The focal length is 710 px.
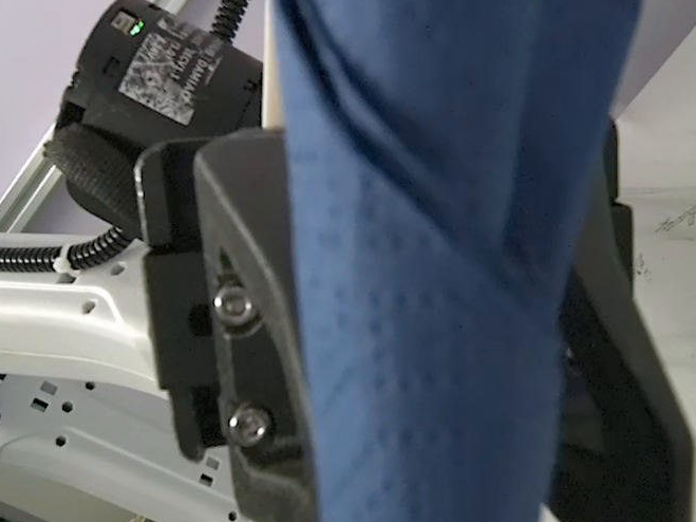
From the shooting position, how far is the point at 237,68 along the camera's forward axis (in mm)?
228

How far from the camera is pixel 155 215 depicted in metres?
0.152

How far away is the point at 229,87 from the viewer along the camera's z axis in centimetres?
22.5

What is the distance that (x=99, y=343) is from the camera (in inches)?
12.43

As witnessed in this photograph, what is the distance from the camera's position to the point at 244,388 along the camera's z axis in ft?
0.434
